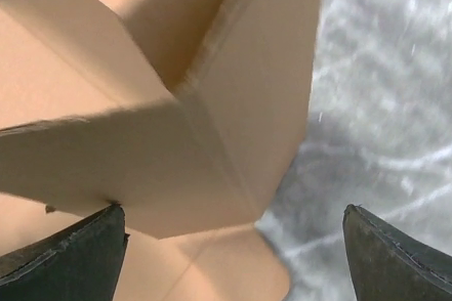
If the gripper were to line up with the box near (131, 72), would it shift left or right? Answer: left
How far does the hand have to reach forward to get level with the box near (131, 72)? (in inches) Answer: 6 in
